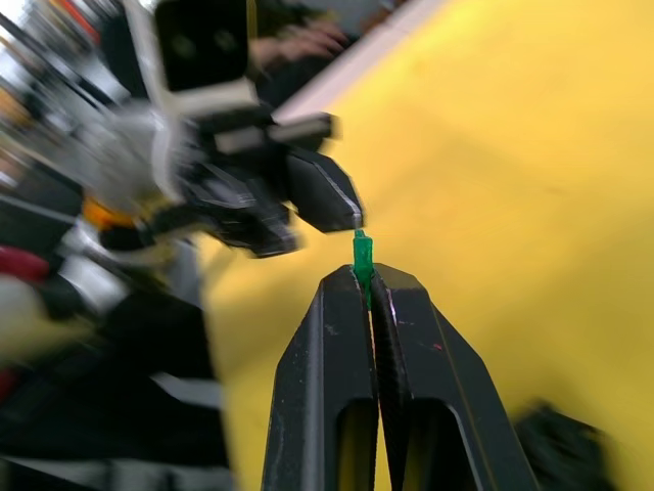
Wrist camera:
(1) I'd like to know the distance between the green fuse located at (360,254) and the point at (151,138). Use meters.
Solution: About 0.205 meters.
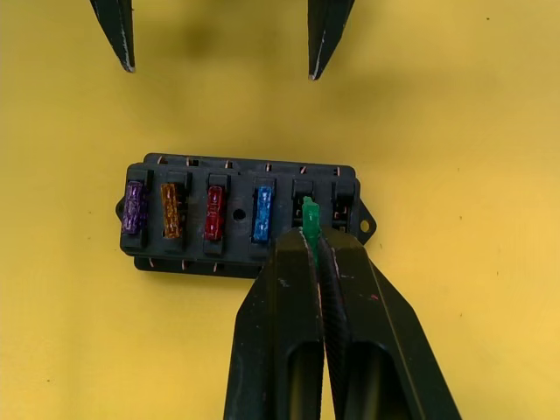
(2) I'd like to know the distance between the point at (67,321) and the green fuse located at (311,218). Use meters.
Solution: About 0.122 meters.
